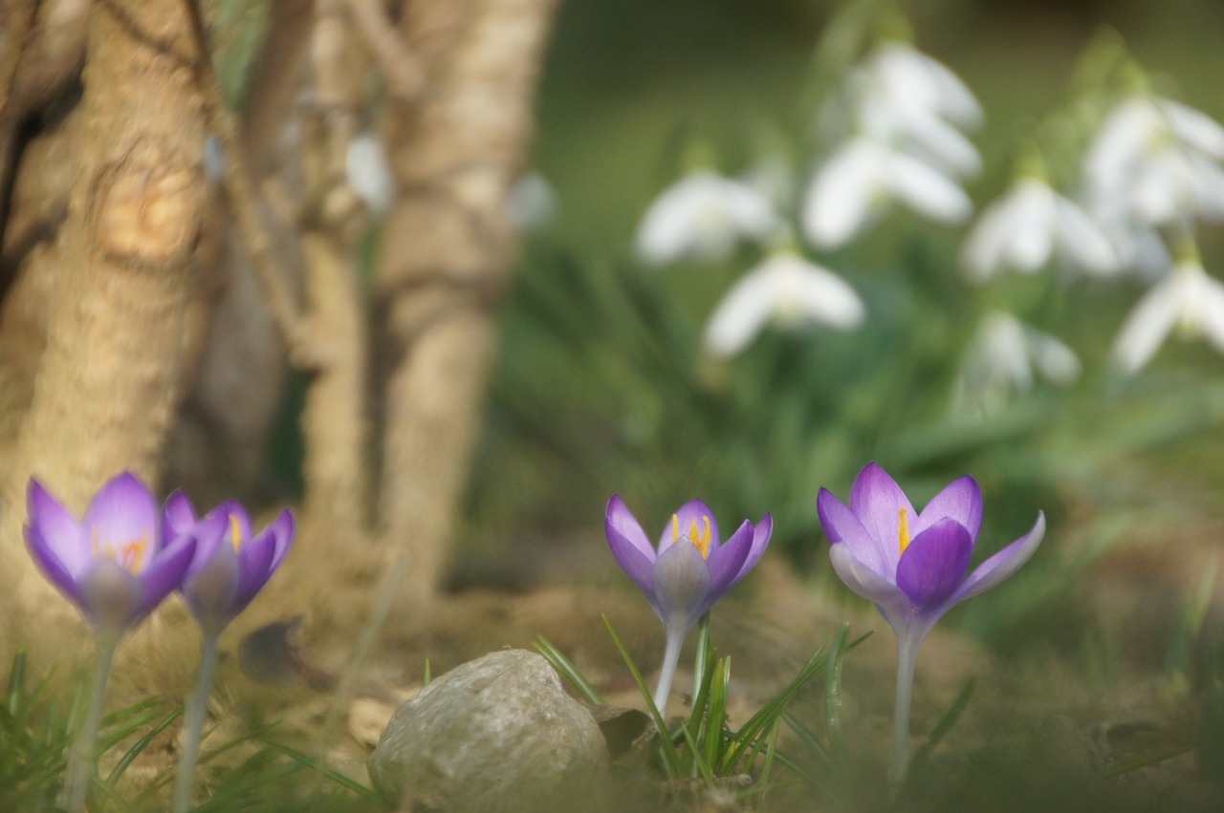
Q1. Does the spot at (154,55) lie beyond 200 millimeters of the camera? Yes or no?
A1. Yes

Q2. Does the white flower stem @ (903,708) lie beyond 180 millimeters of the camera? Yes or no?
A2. Yes

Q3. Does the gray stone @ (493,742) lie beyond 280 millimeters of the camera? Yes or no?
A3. Yes

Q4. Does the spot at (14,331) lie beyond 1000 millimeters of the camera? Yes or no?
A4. No

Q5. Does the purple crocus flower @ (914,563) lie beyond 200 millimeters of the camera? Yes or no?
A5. Yes

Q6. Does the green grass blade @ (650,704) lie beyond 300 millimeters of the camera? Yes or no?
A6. Yes

